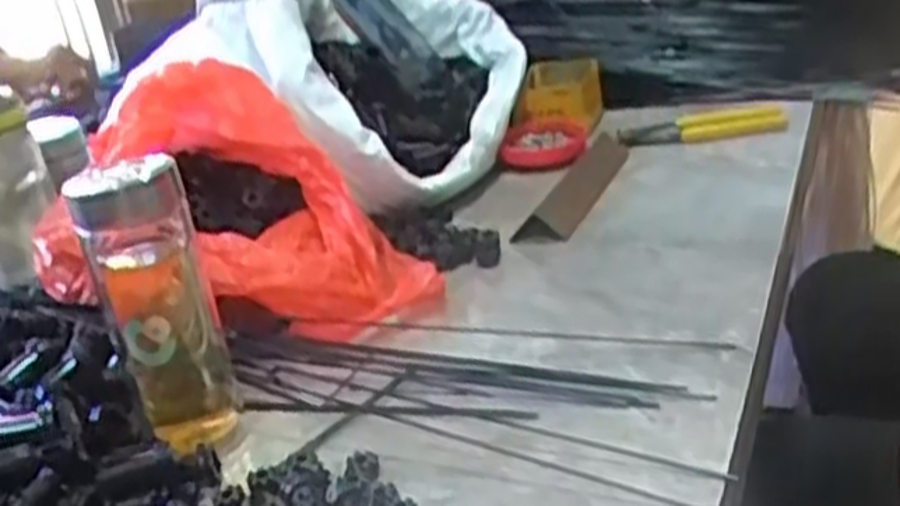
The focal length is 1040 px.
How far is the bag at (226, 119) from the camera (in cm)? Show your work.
Edge pixels: (35, 229), (445, 285)
Real span ≈ 32.8 cm
Span in the image = √((445 - 35)² + (285 - 229)²) = 414 px
Distance from the camera = focal length × real span / span in the image = 1040 × 32.8 / 414 = 82.4 cm
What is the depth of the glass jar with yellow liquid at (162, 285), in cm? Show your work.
Edge pixels: (114, 163), (217, 445)
Real span ≈ 18.2 cm
Span in the image = √((217 - 114)² + (445 - 163)²) = 300 px
Distance from the camera = focal length × real span / span in the image = 1040 × 18.2 / 300 = 63.1 cm
